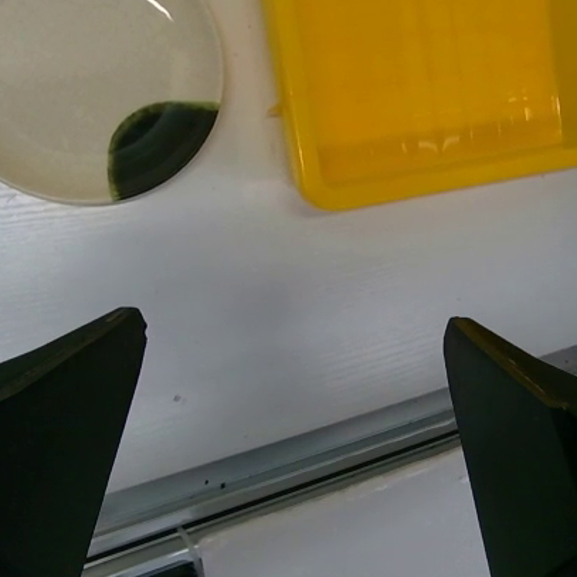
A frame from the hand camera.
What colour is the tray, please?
Bright yellow
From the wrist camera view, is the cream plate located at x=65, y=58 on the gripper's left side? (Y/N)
Y
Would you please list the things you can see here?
I can see a plate, a tray, a pale surface with a metallic-looking strip along its edge, and two gripper fingers.
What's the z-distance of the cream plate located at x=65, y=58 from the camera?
The depth is 301mm.
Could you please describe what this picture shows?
A gripper's two dark fingers are held over a pale surface with a partly visible plate and a yellow tray on it.
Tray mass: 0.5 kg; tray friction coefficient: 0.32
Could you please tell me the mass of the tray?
The tray's mass is given as 0.5 kg.
